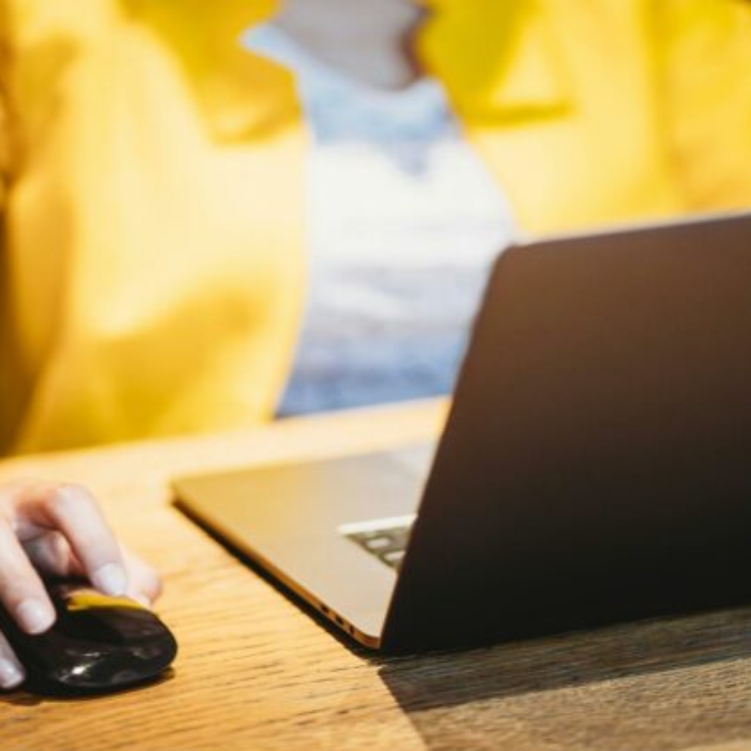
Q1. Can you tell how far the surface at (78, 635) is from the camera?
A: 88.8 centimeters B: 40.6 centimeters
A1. A: 88.8 centimeters

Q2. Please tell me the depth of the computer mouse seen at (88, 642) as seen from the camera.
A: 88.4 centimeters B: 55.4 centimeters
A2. A: 88.4 centimeters

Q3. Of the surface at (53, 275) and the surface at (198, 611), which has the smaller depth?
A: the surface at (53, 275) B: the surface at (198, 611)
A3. B: the surface at (198, 611)

